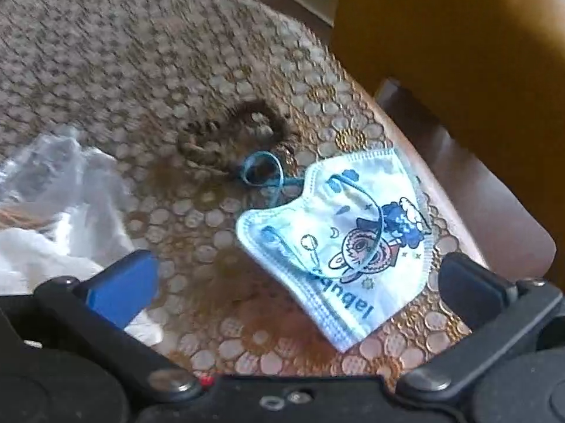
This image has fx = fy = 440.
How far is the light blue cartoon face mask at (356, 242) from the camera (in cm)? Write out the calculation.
True size ≈ 8.9 cm
Opposite edges: (303, 176), (407, 304)
Apparent size = √((407 − 303)² + (304 − 176)²) = 165 px
Distance from the camera = focal length × true size ÷ apparent size = 440 × 8.9 ÷ 165 = 23.7 cm
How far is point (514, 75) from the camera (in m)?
0.427
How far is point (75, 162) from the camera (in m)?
0.253
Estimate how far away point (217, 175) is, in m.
0.262
